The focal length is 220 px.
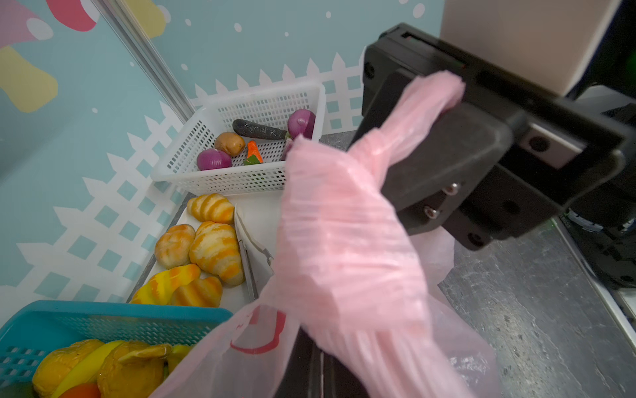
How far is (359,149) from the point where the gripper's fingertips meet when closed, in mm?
70

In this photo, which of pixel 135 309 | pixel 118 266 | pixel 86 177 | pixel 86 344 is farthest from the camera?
pixel 118 266

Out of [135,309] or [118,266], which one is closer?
[135,309]

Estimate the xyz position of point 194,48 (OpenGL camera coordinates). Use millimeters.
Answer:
(-288, 301, -498)

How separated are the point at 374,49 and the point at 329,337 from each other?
4.24 inches

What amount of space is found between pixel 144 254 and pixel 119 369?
0.293 m

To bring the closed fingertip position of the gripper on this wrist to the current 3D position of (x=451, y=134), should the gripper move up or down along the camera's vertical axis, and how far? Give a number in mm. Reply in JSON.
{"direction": "up", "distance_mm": 68}

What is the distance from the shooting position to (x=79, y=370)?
0.274 m

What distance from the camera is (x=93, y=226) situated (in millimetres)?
401

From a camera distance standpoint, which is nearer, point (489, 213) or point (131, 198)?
point (489, 213)

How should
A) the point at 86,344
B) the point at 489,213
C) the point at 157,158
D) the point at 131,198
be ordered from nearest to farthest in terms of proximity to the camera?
the point at 489,213, the point at 86,344, the point at 131,198, the point at 157,158

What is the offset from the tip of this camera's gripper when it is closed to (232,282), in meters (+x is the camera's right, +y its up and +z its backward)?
(-0.145, -0.087, -0.268)

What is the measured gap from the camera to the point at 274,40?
47.3 centimetres

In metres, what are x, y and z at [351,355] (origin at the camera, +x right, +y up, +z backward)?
(0.008, -0.041, -0.060)

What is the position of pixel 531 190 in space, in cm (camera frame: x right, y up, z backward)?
(7.6, 0.1, -8.0)

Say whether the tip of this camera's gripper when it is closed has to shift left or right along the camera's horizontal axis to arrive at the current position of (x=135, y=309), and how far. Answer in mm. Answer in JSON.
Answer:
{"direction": "left", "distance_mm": 224}

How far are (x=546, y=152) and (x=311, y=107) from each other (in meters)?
0.524

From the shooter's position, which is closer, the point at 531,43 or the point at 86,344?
the point at 531,43

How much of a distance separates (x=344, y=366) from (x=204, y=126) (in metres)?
0.647

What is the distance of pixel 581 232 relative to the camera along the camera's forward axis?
1.007 feet

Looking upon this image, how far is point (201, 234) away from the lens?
390 mm

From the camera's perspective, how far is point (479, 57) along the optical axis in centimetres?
8.9

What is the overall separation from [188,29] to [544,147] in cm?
61.9

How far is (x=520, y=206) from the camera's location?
0.087 m

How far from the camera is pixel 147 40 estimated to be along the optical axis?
1.603 feet

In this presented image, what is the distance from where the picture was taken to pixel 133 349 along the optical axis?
10.29 inches

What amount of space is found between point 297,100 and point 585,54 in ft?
1.761
